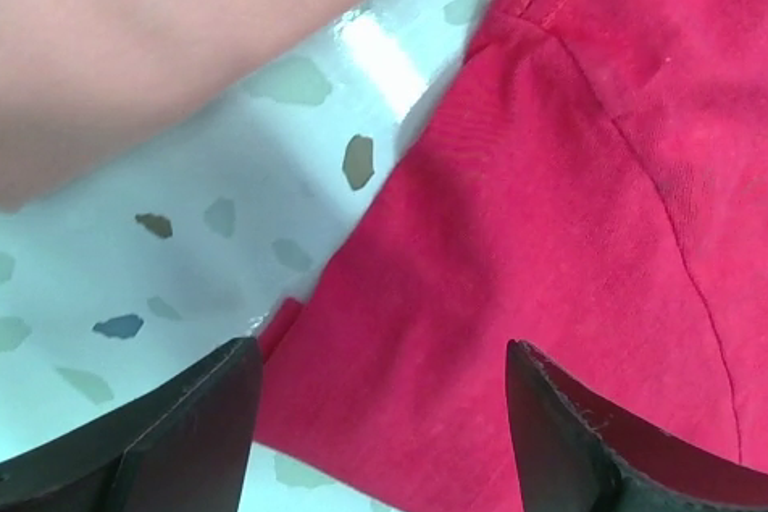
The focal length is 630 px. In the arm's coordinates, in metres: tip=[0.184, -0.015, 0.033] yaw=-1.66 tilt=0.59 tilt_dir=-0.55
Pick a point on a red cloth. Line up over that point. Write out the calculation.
Red cloth: pixel (660, 180)
Going straight down, the gripper lands at: (356, 310)
Offset right in the image ≈ 0.093 m
Offset up in the image ≈ 0.031 m
Image right, in the arm's axes = (cos(yaw), sin(yaw)) = (cos(-1.66), sin(-1.66)) = (-0.089, -0.996)
Image up, in the arm's axes = (-sin(yaw), cos(yaw)) = (0.996, -0.089)
Move = offset right × image right + offset up × image up = 0.093 × (-0.089, -0.996) + 0.031 × (0.996, -0.089) = (0.023, -0.095) m
New position = tip + move = (0.184, -0.015) + (0.023, -0.095) = (0.207, -0.110) m
Distance to move = √(0.023² + (-0.095)²) = 0.098 m
Lined up before the move (within 0.02 m)? 0.098 ≥ 0.02, so no
